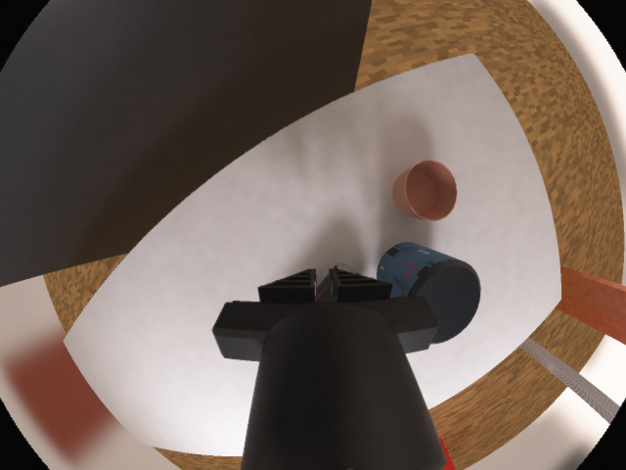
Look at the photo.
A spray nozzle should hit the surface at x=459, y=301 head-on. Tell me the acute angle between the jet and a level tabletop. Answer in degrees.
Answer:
90
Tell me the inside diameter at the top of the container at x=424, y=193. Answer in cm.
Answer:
6
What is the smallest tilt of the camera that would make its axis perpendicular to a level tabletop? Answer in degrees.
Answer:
7
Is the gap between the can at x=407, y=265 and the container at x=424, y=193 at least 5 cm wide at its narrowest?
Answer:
no
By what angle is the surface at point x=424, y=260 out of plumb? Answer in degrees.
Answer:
0
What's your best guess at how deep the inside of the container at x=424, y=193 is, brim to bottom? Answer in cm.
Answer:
5
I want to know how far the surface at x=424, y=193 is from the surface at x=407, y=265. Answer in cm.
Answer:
11
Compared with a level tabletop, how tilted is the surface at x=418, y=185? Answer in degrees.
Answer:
0
